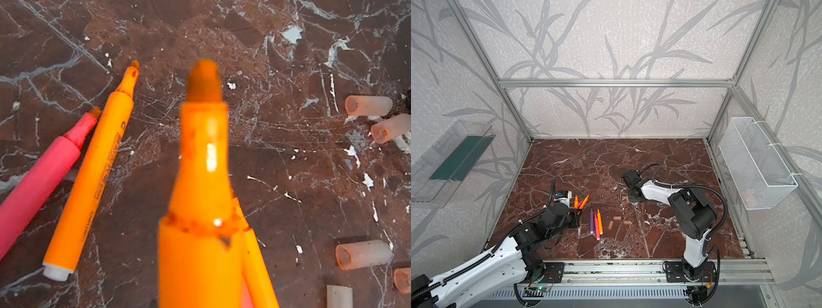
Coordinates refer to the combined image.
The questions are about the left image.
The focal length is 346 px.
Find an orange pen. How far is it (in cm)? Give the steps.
Location: (91, 176)
Edge pixels: (53, 280), (138, 63)
Span in pixels = sqrt((138 - 53)**2 + (280 - 63)**2) = 233 px
Actual span ~ 12.1 cm
Distance = focal length * actual span / span in pixels = 346 * 12.1 / 233 = 18.0 cm
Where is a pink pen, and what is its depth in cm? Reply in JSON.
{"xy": [8, 223], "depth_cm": 16.5}
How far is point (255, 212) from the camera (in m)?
0.226
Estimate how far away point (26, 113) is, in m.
0.194
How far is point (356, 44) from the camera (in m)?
0.308
